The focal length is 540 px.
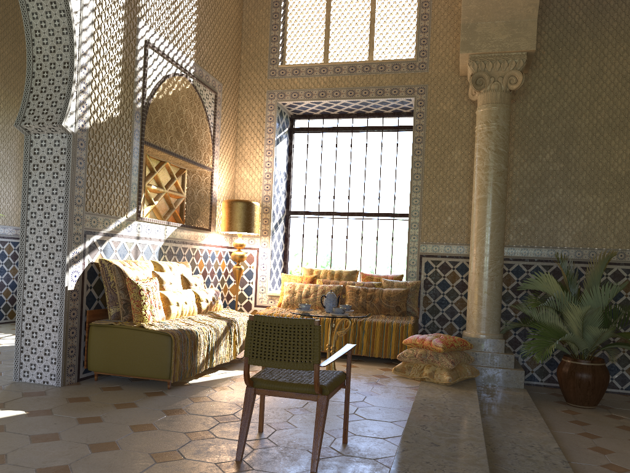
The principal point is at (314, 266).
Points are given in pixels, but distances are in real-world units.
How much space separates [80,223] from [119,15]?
116 inches

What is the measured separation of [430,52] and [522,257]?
428 centimetres

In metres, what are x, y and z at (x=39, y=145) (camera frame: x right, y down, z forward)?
(-3.43, -1.51, 6.77)

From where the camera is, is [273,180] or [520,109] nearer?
[520,109]

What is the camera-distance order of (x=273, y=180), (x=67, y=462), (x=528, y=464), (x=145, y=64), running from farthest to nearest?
(x=273, y=180) > (x=145, y=64) > (x=528, y=464) > (x=67, y=462)

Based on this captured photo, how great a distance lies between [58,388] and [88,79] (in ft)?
12.7

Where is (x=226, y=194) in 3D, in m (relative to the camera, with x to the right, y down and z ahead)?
(-1.81, -1.47, 11.10)

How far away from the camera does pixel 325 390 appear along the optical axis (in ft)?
14.8

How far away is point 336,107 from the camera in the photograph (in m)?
11.4

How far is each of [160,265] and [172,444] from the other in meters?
4.10

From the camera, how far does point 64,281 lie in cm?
663

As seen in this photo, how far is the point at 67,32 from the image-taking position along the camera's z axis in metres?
6.60

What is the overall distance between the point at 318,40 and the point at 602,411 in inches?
342

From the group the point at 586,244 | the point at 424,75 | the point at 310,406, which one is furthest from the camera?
the point at 424,75

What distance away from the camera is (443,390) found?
751 centimetres

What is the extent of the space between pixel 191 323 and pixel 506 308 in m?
5.81

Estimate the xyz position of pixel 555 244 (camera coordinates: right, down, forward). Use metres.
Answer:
(4.36, -0.41, 9.88)

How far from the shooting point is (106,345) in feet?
22.7

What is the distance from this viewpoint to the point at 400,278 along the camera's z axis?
10.5m

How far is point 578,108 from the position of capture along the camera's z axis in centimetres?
980

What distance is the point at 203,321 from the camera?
7.97 meters

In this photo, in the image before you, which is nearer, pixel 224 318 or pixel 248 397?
pixel 248 397

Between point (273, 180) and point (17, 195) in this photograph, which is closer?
point (273, 180)
